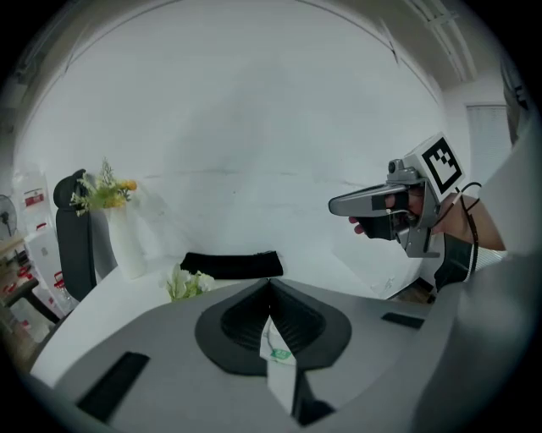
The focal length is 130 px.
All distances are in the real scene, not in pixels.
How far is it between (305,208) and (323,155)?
20.7 centimetres

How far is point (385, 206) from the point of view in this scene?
128 mm

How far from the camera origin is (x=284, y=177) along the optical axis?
420 millimetres

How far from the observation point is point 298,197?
0.449m

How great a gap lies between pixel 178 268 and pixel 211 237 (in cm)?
22.6

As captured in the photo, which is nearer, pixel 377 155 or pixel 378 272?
pixel 377 155

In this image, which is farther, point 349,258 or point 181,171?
point 349,258

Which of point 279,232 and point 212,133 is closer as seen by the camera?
point 212,133

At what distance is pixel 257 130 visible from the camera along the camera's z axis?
36.0cm

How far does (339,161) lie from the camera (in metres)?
0.431

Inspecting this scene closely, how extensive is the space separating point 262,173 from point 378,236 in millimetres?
356

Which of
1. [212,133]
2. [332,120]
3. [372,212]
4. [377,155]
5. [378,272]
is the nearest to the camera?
[372,212]

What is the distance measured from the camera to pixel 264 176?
0.409m

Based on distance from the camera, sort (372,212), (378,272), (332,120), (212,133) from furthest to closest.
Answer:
(378,272) > (332,120) > (212,133) > (372,212)

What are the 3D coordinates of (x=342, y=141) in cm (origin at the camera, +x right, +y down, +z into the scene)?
(27.3, -28.6, 40.9)

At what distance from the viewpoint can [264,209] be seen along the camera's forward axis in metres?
0.442

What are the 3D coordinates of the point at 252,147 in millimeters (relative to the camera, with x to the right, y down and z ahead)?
(-57, -220, 375)

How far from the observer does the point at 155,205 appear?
371 millimetres

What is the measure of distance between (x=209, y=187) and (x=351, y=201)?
15.64 inches

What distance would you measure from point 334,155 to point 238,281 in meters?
0.554

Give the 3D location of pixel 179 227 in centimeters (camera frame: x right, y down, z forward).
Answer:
(-33.7, 4.2, 41.0)

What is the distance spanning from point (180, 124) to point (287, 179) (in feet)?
1.334

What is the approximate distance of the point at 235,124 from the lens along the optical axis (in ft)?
1.129
